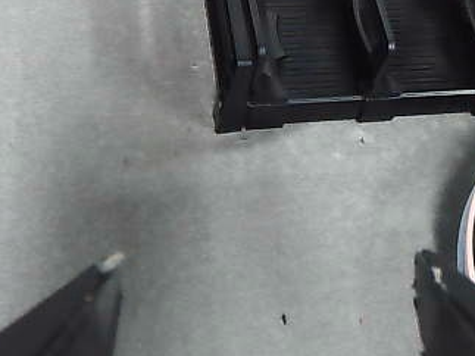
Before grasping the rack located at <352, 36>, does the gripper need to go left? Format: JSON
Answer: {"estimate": false}
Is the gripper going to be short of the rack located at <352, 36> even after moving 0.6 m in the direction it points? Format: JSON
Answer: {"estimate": false}
